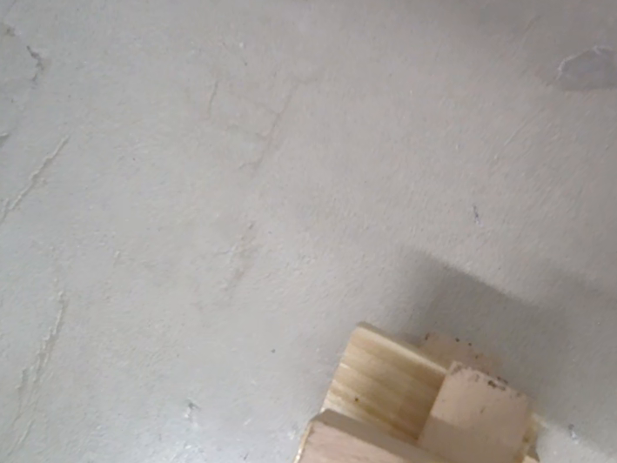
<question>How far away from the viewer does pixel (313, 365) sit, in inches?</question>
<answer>Around 8.6 inches.</answer>
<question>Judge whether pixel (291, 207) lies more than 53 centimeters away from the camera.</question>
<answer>no</answer>
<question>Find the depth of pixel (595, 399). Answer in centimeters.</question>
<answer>About 18.7 centimeters from the camera.</answer>
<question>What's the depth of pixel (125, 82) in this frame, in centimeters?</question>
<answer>The depth is 25.3 centimeters.</answer>
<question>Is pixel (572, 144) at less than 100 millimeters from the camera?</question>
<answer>no</answer>
